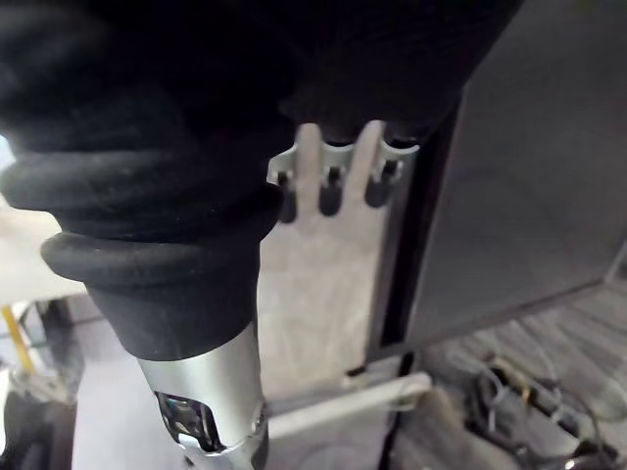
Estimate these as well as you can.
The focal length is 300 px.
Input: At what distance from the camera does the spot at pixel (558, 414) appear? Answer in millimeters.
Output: around 563 millimeters
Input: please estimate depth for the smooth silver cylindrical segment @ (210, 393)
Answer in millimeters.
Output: around 78 millimeters
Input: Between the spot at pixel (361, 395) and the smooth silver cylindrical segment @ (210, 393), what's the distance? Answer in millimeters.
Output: around 898 millimeters
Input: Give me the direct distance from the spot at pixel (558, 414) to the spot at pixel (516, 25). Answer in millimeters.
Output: around 702 millimeters
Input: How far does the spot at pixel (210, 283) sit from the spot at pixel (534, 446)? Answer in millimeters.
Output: around 818 millimeters
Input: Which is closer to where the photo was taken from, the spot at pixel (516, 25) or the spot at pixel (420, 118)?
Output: the spot at pixel (420, 118)
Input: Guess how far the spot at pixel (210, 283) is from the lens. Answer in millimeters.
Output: around 66 millimeters
